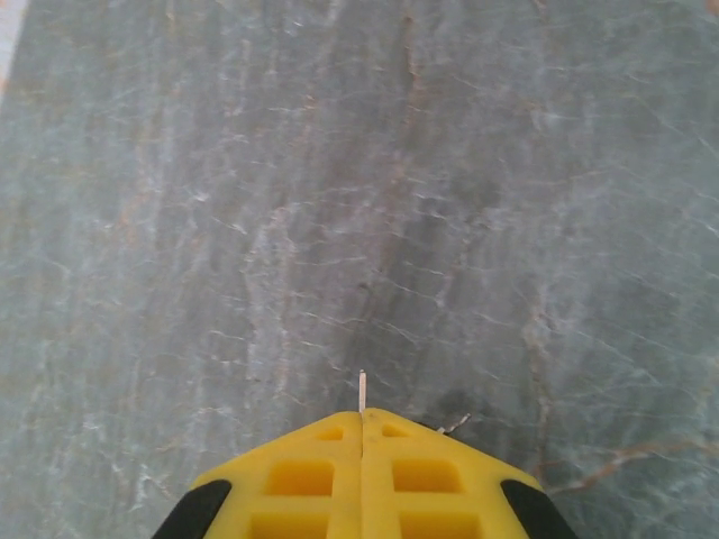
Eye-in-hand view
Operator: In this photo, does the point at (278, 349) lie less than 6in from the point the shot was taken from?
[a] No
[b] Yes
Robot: [a] No
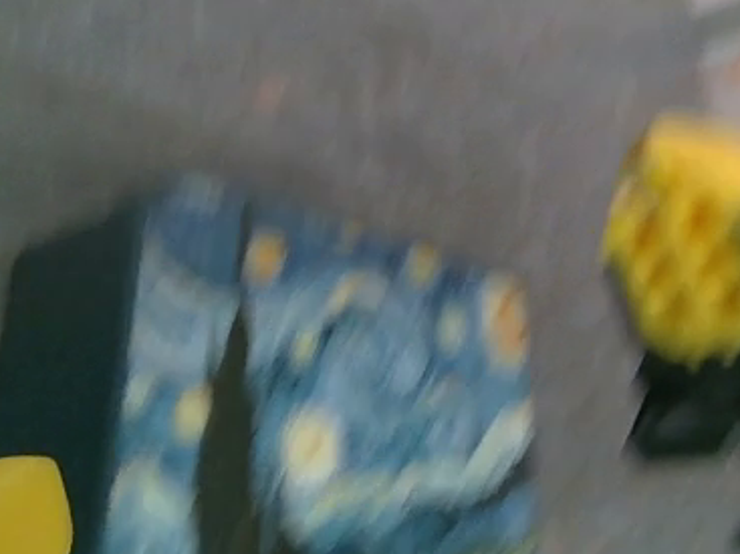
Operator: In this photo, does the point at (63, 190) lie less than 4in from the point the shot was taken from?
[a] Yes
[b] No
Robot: [b] No
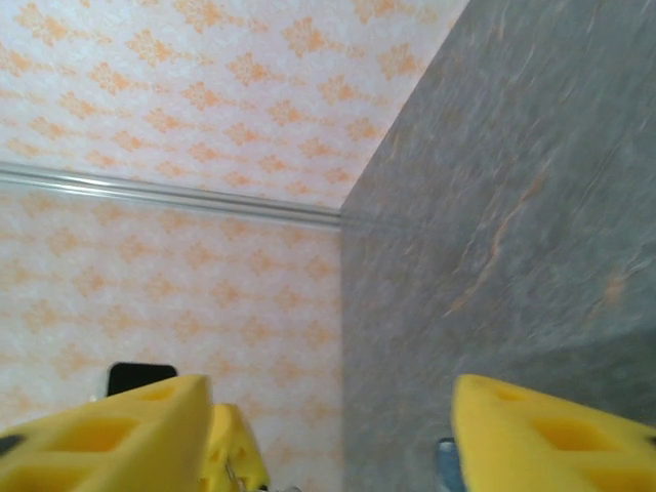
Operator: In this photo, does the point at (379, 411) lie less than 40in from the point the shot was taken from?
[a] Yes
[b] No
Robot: [a] Yes
